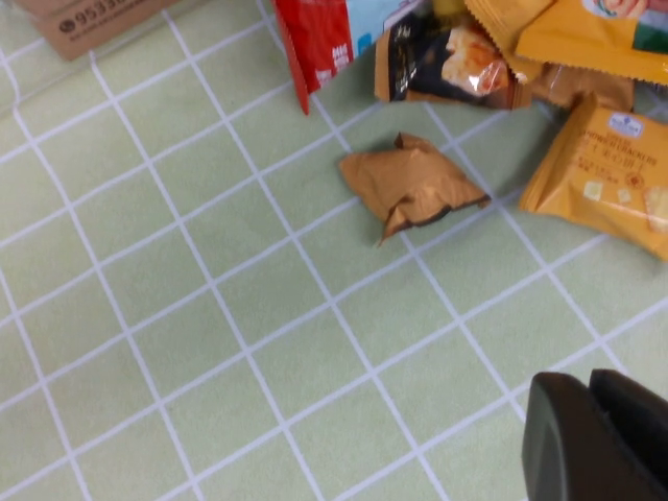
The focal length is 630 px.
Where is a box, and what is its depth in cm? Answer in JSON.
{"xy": [75, 26], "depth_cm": 35.4}
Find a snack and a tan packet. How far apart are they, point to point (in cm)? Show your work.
Snack: at (601, 176), depth ~ 28.9 cm
Tan packet: at (504, 18), depth ~ 30.1 cm
Difference across the image ~ 8.7 cm
Depth difference = 30.1 - 28.9 = 1.2 cm
Total distance = sqrt(difference across the image**2 + depth difference**2) = sqrt(8.7**2 + 1.2**2) = 8.8 cm
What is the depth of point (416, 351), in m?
0.300
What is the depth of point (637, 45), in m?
0.296
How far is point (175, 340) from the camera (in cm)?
31.6
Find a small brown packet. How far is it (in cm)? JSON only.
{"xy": [409, 185], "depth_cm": 29.1}
